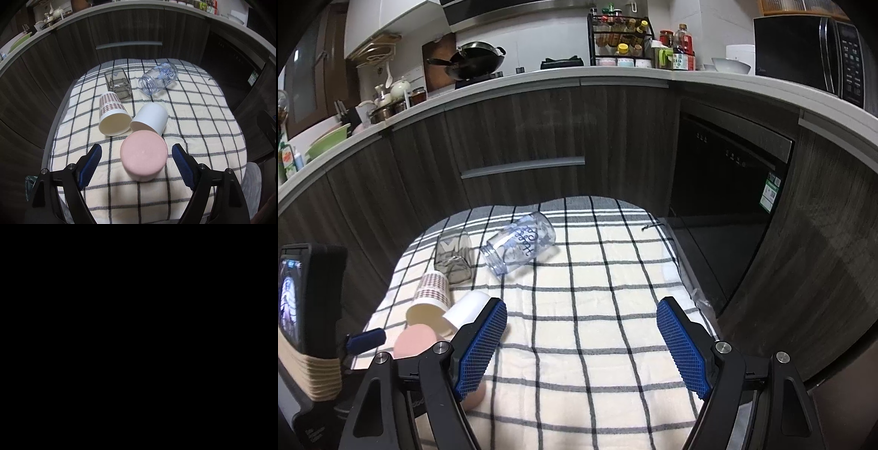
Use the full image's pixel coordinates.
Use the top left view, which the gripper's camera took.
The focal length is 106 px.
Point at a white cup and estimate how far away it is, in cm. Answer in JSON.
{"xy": [152, 117], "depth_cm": 19.8}
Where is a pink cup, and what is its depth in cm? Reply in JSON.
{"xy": [144, 157], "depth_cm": 11.5}
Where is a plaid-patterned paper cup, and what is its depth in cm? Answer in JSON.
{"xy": [112, 114], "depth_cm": 19.5}
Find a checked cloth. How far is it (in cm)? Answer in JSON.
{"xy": [198, 120], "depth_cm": 26.0}
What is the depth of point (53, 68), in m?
0.683
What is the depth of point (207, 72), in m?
0.739
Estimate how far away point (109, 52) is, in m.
0.832
